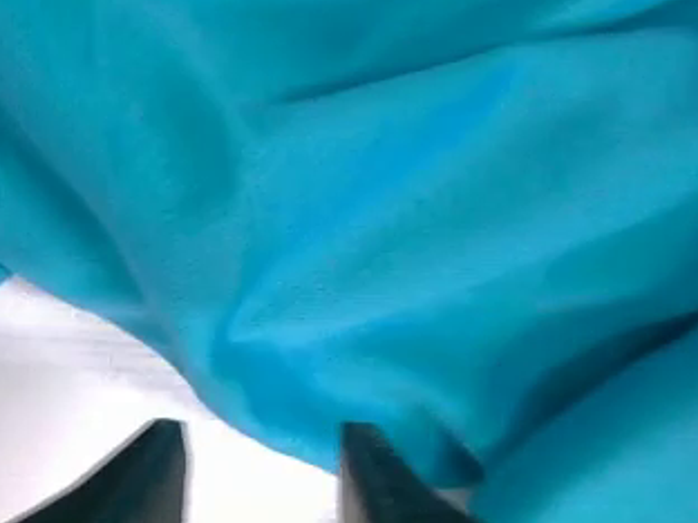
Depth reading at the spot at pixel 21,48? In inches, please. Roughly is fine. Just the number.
6

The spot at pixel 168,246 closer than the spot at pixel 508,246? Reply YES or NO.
YES

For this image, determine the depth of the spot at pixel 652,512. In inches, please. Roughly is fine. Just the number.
9

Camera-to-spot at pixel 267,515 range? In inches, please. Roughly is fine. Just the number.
10

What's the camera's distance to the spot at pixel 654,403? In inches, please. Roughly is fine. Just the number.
9

